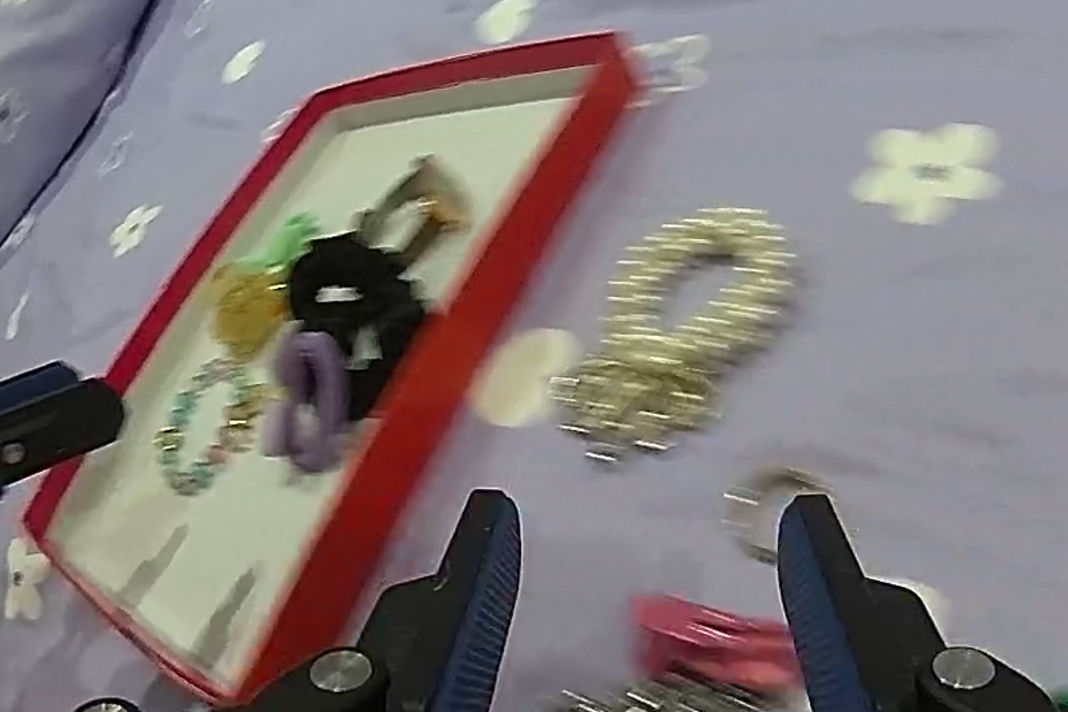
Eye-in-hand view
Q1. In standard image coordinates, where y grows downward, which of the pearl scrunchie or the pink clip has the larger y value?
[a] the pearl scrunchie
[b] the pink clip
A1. b

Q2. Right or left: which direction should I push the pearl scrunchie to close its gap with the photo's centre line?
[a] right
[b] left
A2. b

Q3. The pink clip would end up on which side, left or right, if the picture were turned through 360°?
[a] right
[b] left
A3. a

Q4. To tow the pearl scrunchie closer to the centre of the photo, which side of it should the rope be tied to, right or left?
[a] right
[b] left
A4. b

